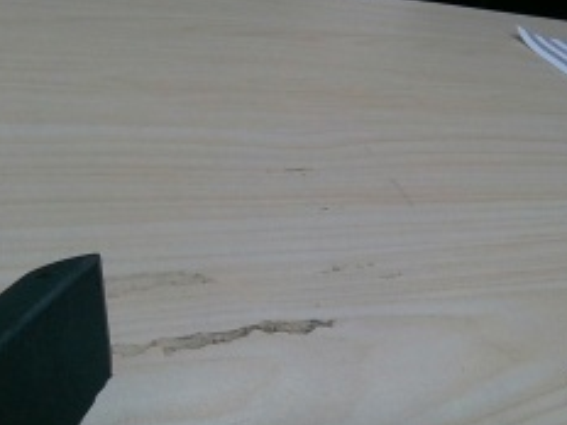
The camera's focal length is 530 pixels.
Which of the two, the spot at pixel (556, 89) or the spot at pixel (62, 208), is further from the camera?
the spot at pixel (556, 89)

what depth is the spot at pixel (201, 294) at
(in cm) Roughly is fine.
17 centimetres

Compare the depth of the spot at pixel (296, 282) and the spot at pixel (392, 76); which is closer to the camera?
the spot at pixel (296, 282)

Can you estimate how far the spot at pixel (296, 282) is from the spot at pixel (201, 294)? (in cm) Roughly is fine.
3 centimetres

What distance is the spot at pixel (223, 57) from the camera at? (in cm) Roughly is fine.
31 centimetres

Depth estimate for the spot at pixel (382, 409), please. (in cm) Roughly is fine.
15 centimetres

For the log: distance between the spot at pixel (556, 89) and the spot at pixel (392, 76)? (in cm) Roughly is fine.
14 centimetres

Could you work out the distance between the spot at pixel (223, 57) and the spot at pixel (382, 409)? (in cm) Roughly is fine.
22 centimetres

